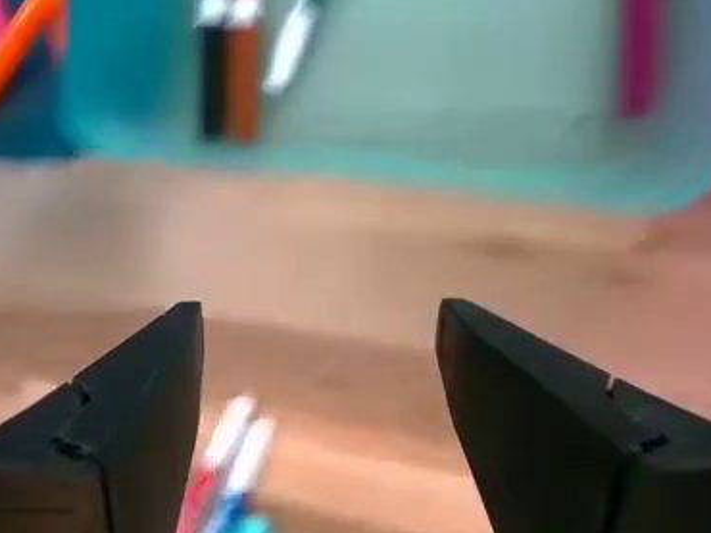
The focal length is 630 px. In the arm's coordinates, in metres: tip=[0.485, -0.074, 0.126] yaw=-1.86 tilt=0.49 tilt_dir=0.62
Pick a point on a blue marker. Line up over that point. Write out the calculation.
Blue marker: at (246, 468)
Going straight down, the gripper lands at: (432, 251)
Offset right in the image ≈ -0.071 m
Offset up in the image ≈ -0.093 m
Image right, in the arm's axes = (cos(yaw), sin(yaw)) = (cos(-1.86), sin(-1.86)) = (-0.285, -0.958)
Image up, in the arm's axes = (-sin(yaw), cos(yaw)) = (0.958, -0.285)
Move = offset right * image right + offset up * image up = -0.071 * (-0.285, -0.958) + (-0.093) * (0.958, -0.285) = (-0.069, 0.095) m
Target = tip + move = (0.485, -0.074) + (-0.069, 0.095) = (0.416, 0.021) m
Distance to move = sqrt((-0.069)^2 + 0.095^2) = 0.117 m
Lined up before the move (within 0.02 m)? 0.117 >= 0.02, so no
